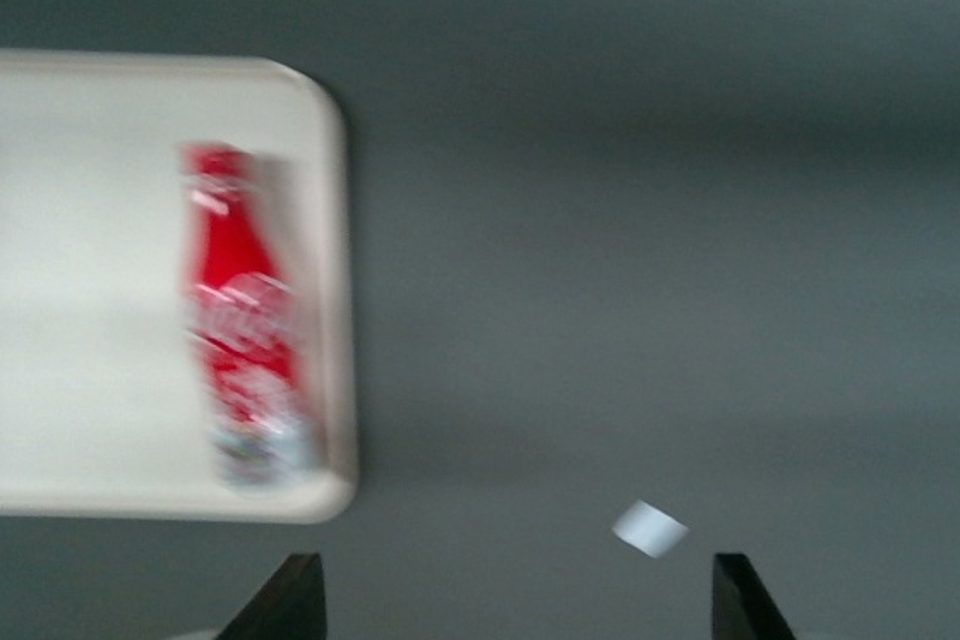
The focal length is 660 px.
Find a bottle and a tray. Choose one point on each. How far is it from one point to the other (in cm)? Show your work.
Bottle: pixel (247, 338), depth ≈ 34.4 cm
Tray: pixel (100, 270), depth ≈ 37.3 cm
Difference in the image plane ≈ 10.6 cm
Depth difference = 37.3 - 34.4 = 2.9 cm
Straight-line distance = √(difference in the image plane² + depth difference²) = √(10.6² + 2.9²) = 11.0 cm
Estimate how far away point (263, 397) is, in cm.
35.2
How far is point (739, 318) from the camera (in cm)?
39.3
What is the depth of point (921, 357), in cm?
40.0
